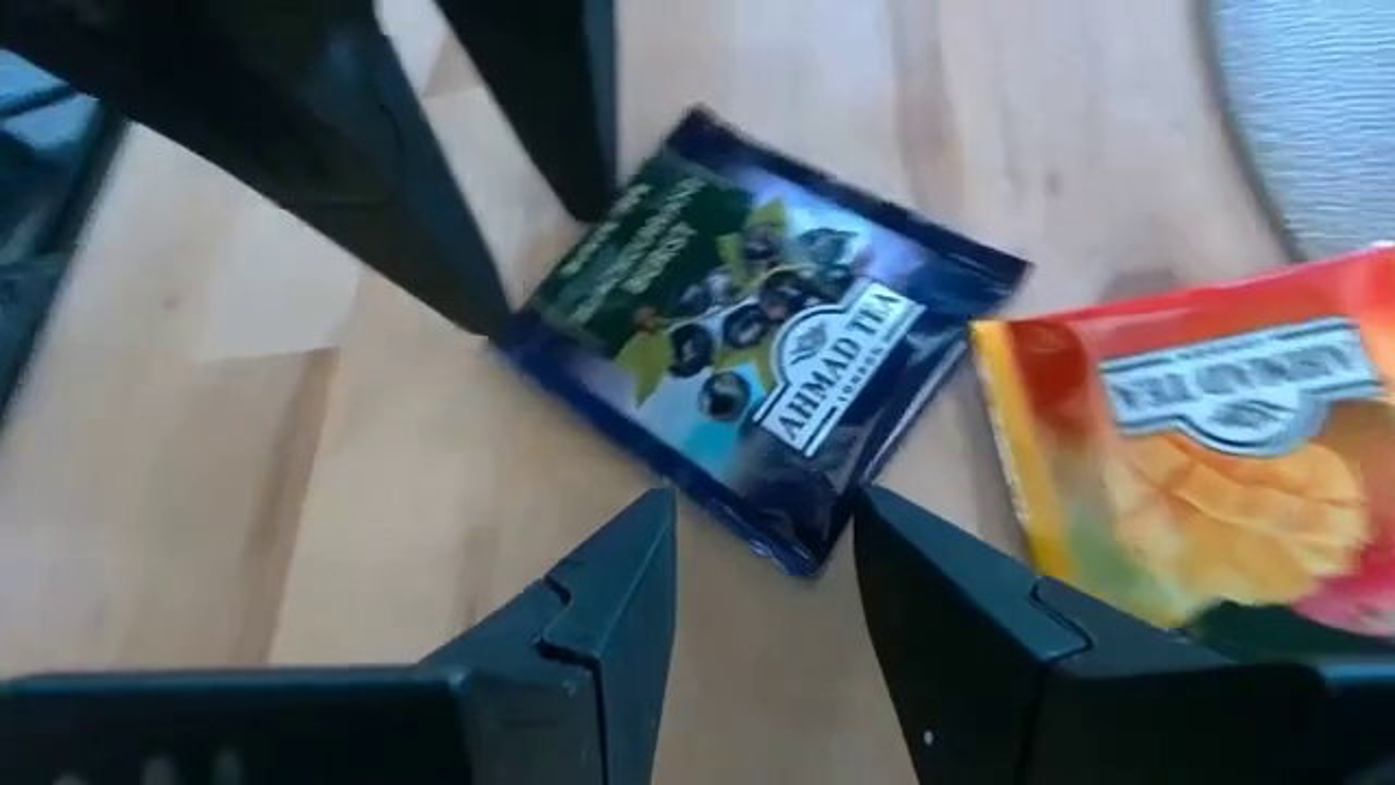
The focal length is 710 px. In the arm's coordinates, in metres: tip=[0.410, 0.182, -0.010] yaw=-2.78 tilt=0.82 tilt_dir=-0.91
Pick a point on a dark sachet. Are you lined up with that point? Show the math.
Dark sachet: pixel (744, 325)
Where the gripper would land if lowered vertically: (779, 514)
Error right in the image: about -0.001 m
Error up in the image: about 0.027 m
Image right, in the arm's axes = (cos(yaw), sin(yaw)) = (cos(-2.78), sin(-2.78)) = (-0.935, -0.354)
Image up, in the arm's axes = (-sin(yaw), cos(yaw)) = (0.354, -0.935)
Move = error right * image right + error up * image up = -0.001 * (-0.935, -0.354) + 0.027 * (0.354, -0.935) = (0.010, -0.025) m
New position = tip + move = (0.410, 0.182) + (0.010, -0.025) = (0.420, 0.157) m
Length of the move = sqrt(0.010^2 + (-0.025)^2) = 0.027 m
Lined up (within 0.02 m)? 0.027 >= 0.02, so no
